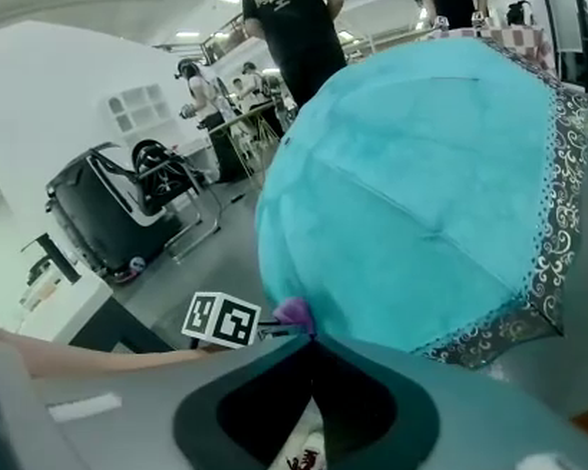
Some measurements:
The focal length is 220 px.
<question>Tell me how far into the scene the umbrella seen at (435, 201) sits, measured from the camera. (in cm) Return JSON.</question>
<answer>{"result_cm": 22.8}</answer>
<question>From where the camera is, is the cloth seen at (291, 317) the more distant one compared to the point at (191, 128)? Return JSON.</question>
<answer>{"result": false}</answer>
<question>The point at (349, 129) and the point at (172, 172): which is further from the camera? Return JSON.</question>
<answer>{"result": "point at (172, 172)"}</answer>
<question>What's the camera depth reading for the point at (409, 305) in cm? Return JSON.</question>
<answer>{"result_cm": 25.3}</answer>
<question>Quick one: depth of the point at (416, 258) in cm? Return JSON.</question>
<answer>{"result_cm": 24.0}</answer>
